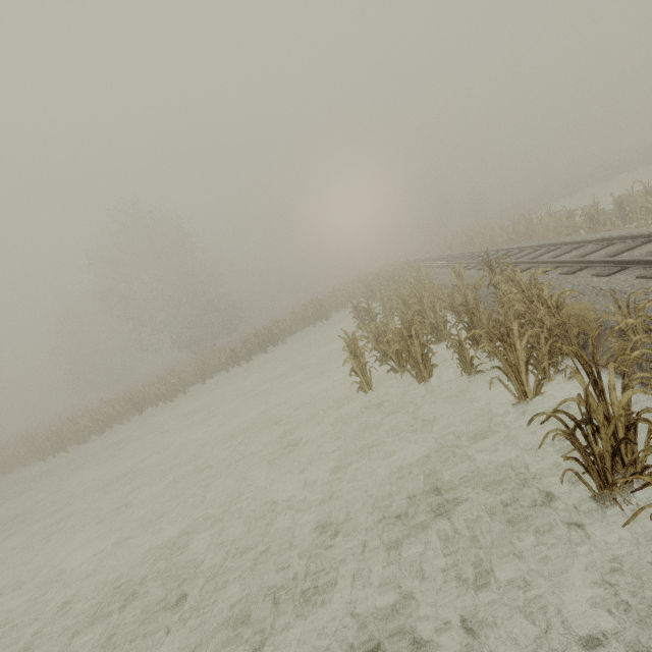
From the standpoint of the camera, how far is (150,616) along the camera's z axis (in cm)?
499

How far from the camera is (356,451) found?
6863 millimetres

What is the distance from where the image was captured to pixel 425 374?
779cm

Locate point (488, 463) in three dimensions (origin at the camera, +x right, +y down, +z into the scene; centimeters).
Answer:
(250, 211, 502)

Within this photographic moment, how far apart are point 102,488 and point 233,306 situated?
3077cm

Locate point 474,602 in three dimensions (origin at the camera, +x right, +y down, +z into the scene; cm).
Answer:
(151, 283, 333)

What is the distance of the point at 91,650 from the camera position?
191 inches

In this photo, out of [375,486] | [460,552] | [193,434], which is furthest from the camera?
[193,434]

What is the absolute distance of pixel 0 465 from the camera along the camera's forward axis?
877 inches

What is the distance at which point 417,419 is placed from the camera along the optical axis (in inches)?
278

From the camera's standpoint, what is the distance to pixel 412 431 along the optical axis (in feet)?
22.0

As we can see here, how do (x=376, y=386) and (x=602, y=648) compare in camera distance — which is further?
(x=376, y=386)

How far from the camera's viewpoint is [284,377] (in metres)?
15.4

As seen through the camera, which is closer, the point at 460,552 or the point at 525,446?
the point at 460,552

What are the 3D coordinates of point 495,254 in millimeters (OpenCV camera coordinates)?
(8545, -3618, 16422)

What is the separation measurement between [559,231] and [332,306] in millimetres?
16329

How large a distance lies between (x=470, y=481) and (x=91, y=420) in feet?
78.0

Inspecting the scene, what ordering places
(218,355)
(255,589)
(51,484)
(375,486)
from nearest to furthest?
(255,589) → (375,486) → (51,484) → (218,355)

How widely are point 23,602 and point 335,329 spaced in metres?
17.2

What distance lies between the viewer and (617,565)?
311cm

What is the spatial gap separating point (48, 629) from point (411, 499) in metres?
6.75

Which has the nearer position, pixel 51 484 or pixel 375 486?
pixel 375 486
